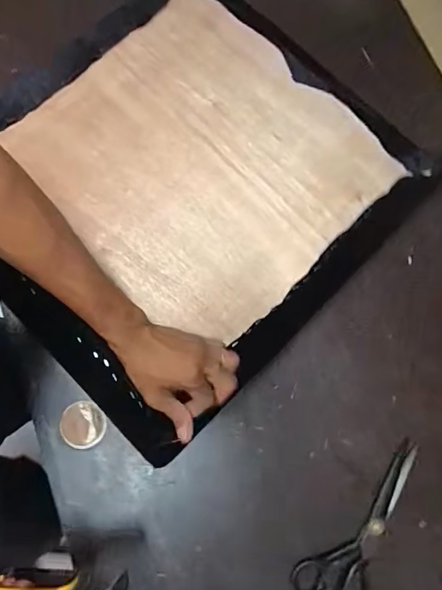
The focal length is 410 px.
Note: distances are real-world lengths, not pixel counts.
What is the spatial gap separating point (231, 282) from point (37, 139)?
13.17 inches

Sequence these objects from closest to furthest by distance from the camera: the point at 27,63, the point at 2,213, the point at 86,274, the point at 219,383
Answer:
1. the point at 2,213
2. the point at 86,274
3. the point at 219,383
4. the point at 27,63

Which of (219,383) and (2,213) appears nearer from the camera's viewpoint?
(2,213)

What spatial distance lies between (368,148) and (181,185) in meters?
0.272

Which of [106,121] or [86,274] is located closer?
[86,274]

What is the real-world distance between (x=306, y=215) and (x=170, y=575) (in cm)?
49.9

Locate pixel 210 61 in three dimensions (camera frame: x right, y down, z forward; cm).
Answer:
(-1.8, -34.2, 60.8)

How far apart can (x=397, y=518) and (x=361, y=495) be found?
5.5cm

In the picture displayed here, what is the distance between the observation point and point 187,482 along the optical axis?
537mm

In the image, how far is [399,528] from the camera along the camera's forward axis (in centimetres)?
55.1

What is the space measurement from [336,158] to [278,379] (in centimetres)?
32.1

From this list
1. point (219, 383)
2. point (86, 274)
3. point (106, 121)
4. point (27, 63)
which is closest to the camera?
point (86, 274)

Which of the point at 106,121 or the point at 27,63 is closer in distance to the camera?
the point at 106,121

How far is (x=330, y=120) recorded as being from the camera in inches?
24.17

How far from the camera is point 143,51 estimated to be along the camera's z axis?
0.606 metres

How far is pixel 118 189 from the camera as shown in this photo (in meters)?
0.556

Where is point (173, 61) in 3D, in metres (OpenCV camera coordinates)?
(-0.072, -0.342, 0.604)

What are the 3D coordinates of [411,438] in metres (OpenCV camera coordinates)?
(0.259, 0.197, 0.587)

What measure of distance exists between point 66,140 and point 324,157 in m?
0.364

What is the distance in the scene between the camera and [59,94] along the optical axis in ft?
1.924

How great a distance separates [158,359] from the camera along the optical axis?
17.16 inches

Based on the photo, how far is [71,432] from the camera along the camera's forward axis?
0.533 metres

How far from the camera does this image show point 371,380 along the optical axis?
59.8 cm
